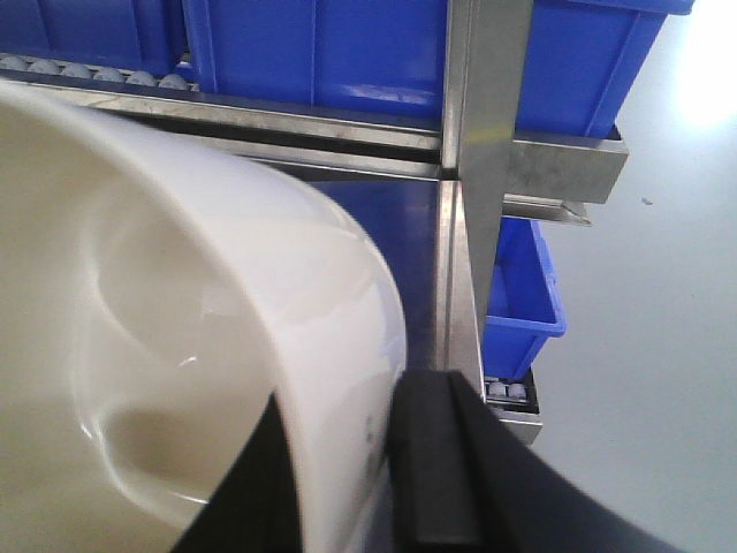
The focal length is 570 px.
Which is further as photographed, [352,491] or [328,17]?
[328,17]

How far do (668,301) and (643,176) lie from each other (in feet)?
1.682

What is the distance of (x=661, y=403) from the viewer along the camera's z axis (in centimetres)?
118.8

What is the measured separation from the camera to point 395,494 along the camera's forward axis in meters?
0.086

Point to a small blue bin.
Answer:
[524, 294]

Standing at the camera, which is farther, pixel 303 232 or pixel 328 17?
pixel 328 17

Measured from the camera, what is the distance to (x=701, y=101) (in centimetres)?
202.4

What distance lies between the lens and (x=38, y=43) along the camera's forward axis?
2.108 ft

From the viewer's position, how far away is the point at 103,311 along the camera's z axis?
0.160 meters

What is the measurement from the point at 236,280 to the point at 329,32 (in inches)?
19.70

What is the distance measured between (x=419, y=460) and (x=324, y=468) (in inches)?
0.66

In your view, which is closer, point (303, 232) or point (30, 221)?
point (303, 232)

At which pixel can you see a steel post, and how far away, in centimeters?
(484, 173), 53.1 centimeters

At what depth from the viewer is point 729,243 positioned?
59.67 inches

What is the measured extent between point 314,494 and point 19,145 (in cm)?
10.7

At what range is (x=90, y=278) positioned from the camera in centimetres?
15.8

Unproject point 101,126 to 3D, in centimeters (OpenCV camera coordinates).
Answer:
(-4.1, -2.0, 8.9)

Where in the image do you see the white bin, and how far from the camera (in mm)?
[174, 289], 160 mm

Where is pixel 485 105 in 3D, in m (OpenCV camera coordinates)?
(0.101, -0.129, 0.486)

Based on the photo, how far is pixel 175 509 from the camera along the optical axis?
6.21 inches
